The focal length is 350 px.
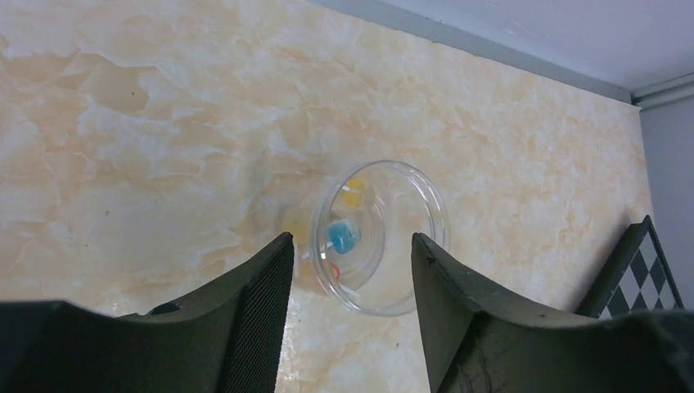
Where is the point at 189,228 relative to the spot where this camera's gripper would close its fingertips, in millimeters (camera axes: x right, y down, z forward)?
(-89, -2, 43)

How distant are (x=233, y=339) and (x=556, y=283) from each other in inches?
14.87

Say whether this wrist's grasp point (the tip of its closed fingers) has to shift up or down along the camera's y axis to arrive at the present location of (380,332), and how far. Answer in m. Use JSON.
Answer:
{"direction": "down", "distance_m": 0.075}

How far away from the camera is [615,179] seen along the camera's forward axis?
456 mm

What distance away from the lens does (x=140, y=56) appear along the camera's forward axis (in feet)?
0.621

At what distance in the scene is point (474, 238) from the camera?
1.003 ft

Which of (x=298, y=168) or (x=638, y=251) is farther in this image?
(x=638, y=251)

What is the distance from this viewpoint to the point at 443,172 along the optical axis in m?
0.296

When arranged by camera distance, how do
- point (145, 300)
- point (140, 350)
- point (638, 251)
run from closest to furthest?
point (140, 350), point (145, 300), point (638, 251)

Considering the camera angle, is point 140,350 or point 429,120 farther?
point 429,120

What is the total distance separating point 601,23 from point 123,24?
0.415 m

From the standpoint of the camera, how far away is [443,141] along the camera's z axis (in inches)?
11.83

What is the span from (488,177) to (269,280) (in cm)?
27.4

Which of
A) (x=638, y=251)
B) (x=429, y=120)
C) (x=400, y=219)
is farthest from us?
(x=638, y=251)

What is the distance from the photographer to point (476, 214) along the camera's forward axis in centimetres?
31.1

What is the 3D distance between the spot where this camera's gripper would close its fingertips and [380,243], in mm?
109

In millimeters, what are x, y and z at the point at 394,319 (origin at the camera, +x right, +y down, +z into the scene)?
(30, 89, 254)

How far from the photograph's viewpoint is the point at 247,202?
0.689ft

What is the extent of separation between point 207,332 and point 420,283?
0.271 ft

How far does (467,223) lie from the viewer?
0.304 meters

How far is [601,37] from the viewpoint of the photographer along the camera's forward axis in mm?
378

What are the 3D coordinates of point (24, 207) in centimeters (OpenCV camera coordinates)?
(-14.9, 0.5, 15.8)

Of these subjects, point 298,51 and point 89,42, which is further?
point 298,51

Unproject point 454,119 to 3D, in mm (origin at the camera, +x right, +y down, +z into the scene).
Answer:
(90, -68, 311)

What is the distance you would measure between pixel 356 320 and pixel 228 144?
140mm

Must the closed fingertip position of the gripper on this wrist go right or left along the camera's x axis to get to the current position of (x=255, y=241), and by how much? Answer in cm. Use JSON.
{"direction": "left", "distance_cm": 5.8}

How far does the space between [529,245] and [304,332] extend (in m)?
0.241
